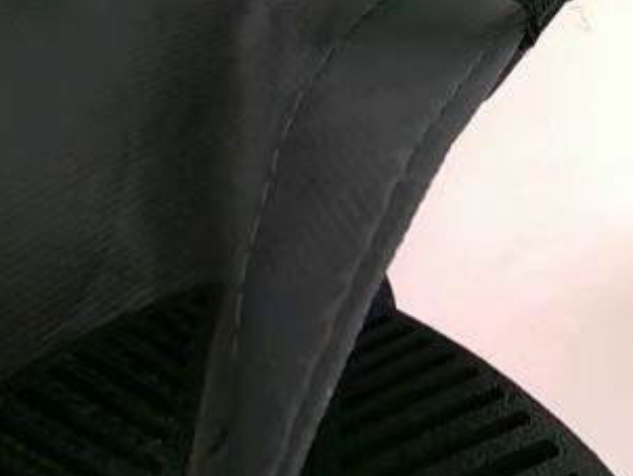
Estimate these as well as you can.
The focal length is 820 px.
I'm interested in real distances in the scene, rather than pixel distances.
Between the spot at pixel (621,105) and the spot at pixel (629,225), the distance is seven centimetres.
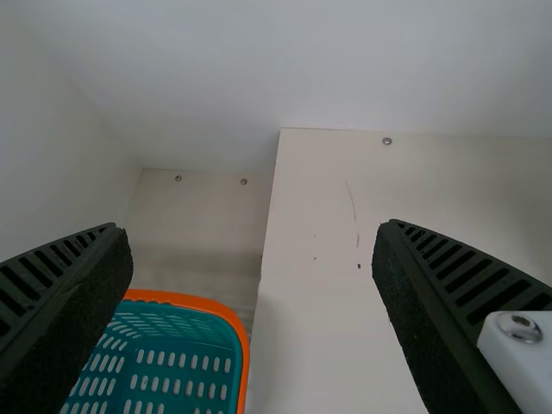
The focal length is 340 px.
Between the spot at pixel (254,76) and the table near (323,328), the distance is thirty-five centimetres.
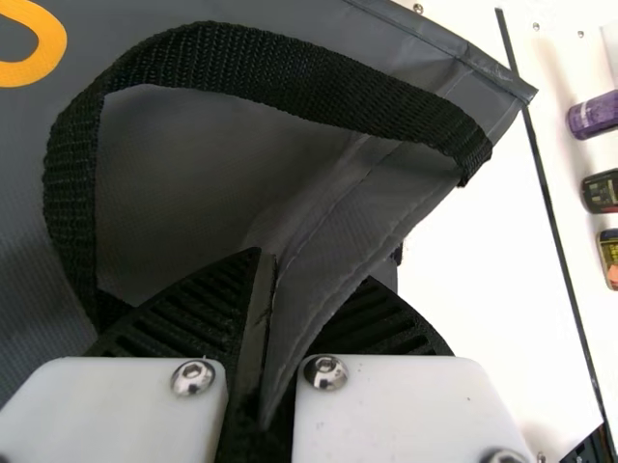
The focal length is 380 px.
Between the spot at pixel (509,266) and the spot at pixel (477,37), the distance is thirty centimetres.
